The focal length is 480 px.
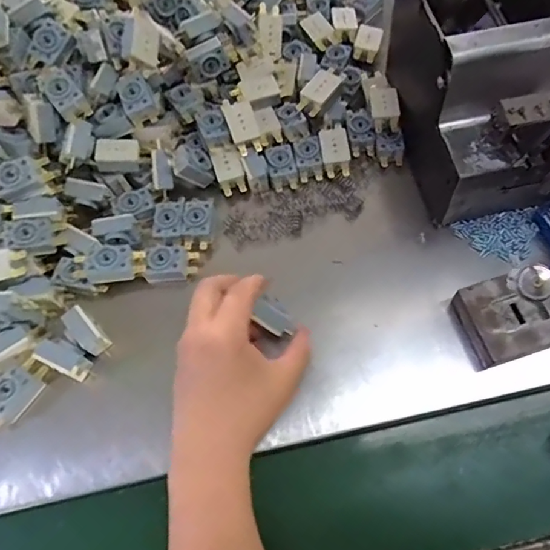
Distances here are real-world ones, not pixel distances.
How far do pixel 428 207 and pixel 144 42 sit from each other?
30.8 cm

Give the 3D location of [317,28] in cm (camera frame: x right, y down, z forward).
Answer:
(4.9, -27.6, 53.1)

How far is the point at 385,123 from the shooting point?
1.510 feet

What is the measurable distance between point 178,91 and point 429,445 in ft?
1.32

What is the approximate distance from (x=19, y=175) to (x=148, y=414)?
0.24 m

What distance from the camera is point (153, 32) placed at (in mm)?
455

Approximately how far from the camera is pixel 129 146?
18.36 inches

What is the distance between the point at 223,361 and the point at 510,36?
313 millimetres

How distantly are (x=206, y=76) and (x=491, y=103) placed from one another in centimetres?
27.2

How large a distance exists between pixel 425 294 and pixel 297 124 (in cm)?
21.3

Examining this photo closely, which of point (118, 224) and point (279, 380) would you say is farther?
point (118, 224)

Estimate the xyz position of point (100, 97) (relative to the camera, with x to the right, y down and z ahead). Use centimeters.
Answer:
(-16.4, -16.8, 46.4)

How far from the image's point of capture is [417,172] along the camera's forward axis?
0.46 metres

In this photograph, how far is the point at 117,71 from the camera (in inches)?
18.48

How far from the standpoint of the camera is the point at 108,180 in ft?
1.56

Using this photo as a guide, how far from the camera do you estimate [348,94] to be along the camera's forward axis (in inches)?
19.68

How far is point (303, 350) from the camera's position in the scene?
1.229ft

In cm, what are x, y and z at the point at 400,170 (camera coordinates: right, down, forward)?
(12.7, -10.5, 47.3)

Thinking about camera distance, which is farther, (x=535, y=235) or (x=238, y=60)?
(x=238, y=60)

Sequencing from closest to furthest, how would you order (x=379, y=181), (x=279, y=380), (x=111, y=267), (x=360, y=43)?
(x=279, y=380) < (x=111, y=267) < (x=379, y=181) < (x=360, y=43)

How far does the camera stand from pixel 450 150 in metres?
0.38

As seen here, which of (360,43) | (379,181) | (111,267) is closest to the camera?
(111,267)

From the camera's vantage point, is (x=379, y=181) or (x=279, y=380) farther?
(x=379, y=181)
